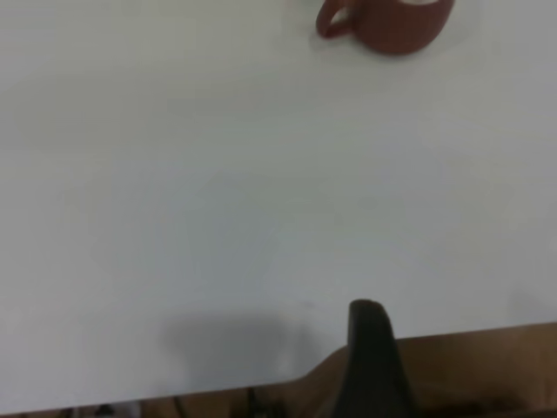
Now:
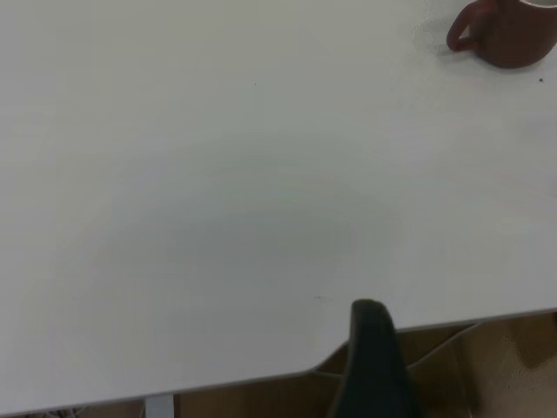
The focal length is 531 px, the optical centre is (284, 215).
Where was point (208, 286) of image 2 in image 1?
[194, 288]
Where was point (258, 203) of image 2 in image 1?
[249, 195]
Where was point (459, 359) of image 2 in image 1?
hidden
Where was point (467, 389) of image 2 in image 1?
hidden
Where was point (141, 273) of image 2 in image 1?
[122, 271]
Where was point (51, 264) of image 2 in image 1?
[25, 258]
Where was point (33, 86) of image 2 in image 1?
out of view
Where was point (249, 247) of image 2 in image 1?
[238, 246]
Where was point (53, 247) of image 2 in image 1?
[26, 239]
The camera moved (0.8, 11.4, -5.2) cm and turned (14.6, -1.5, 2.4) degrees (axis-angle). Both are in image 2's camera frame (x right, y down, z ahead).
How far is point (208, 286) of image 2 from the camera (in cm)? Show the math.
Match in image 1: (194, 288)
Lens distortion: small
Without the rotation = (194, 288) rotated by (-14.6, 1.5, -2.4) degrees = (209, 437)
Shift in y = 437 − 286 = 151 px
Pixels from centre = 437 − 215 = 222 px
Depth = (focal length × move down − pixels from centre × move ahead) / shift = (531 × 11.4 − 222 × (-5.2)) / 151 = (6053.4 − (-1154.4)) / 151 = 7207.8 / 151 = 47.7 cm
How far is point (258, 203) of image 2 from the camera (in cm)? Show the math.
Match in image 1: (249, 195)
Lens distortion: small
Without the rotation = (249, 195) rotated by (-14.6, 1.5, -2.4) degrees = (264, 333)
Shift in y = 333 − 203 = 130 px
Pixels from centre = 333 − 215 = 118 px
Depth = (focal length × move down − pixels from centre × move ahead) / shift = (531 × 11.4 − 118 × (-5.2)) / 130 = (6053.4 − (-613.6)) / 130 = 6667 / 130 = 51.3 cm
